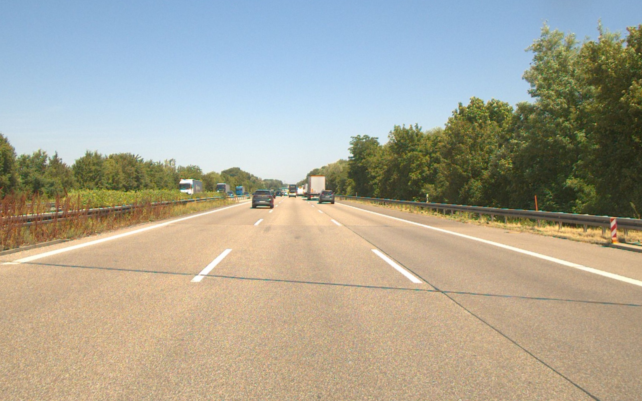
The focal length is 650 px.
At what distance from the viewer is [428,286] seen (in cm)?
1029

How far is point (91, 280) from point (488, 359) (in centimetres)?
689

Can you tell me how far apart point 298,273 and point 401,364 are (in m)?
6.10

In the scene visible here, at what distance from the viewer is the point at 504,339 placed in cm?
667

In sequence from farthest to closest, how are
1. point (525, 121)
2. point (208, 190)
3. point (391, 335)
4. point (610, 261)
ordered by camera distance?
1. point (208, 190)
2. point (525, 121)
3. point (610, 261)
4. point (391, 335)

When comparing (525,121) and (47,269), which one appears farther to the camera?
(525,121)

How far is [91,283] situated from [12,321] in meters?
2.87

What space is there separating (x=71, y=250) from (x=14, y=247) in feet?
4.11

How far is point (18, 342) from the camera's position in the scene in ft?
20.6

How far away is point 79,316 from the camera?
7.45 metres

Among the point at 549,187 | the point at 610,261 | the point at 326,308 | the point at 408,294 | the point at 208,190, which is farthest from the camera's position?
the point at 208,190

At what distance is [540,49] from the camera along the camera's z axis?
39.2 metres

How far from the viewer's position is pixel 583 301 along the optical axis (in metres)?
9.08

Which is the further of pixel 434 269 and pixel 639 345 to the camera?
pixel 434 269

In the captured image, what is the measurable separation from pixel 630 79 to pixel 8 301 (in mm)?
22637

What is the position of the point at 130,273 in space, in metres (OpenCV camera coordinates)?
(-3.34, 1.22, 11.34)

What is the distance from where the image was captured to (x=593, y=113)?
27768 millimetres

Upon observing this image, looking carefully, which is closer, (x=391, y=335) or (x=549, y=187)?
(x=391, y=335)

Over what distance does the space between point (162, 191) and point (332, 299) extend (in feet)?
105

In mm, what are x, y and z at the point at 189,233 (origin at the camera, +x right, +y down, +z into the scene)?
(-4443, 1054, 21774)

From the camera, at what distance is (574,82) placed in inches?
1255

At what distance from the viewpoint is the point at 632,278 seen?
37.4ft

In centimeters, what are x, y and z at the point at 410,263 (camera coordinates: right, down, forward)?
(182, 123, 1329)
